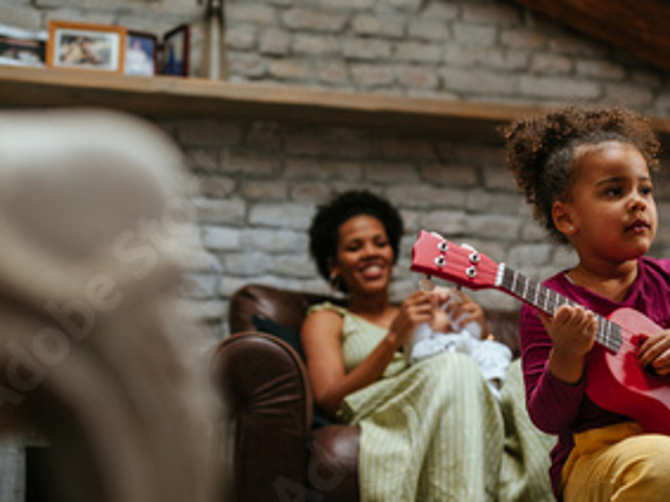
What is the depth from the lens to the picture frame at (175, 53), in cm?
369.5
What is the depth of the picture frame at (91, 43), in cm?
361.5
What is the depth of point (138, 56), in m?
3.646
